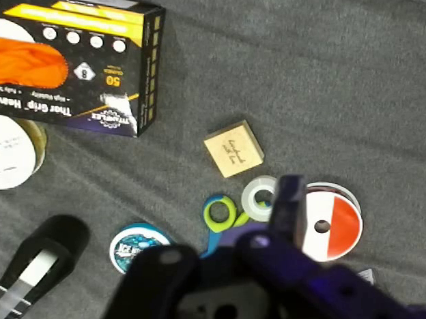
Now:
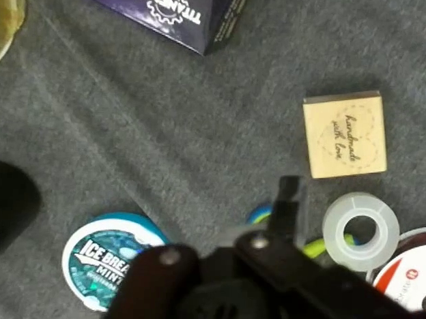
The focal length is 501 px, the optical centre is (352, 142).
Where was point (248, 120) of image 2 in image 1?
[182, 155]
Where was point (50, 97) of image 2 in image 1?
[74, 174]
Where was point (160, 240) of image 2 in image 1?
[159, 234]
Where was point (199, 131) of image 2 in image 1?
[158, 169]
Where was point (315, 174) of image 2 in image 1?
[225, 175]
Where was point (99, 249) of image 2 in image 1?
[127, 246]
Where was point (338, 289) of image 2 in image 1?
on the gripper
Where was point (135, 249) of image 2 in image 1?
[146, 242]
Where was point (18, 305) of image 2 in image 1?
[98, 289]
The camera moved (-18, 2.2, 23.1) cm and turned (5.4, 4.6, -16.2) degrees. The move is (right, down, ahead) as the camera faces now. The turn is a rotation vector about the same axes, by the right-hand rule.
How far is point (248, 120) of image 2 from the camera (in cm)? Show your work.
Match in image 1: (182, 155)
Lens distortion: small
Without the rotation = (182, 155) rotated by (-5.4, -4.6, 16.2) degrees = (132, 147)
Shift in x = 132 - 248 = -116 px
Pixels from centre = 132 - 352 = -220 px
Depth = (focal length * move right - pixels from centre * move ahead) / shift = (501 * (-18) - (-220) * 23.1) / (-116) = (-9018 - (-5082)) / (-116) = -3936 / (-116) = 33.9 cm
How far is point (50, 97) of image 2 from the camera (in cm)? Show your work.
Match in image 1: (74, 174)
Lens distortion: small
Without the rotation = (74, 174) rotated by (-5.4, -4.6, 16.2) degrees = (14, 135)
Shift in y = 135 - 97 = 38 px
Pixels from centre = 135 - 142 = -7 px
Depth = (focal length * move down - pixels from centre * move ahead) / shift = (501 * 2.2 - (-7) * 23.1) / 38 = (1102.2 - (-161.7)) / 38 = 1263.9 / 38 = 33.3 cm
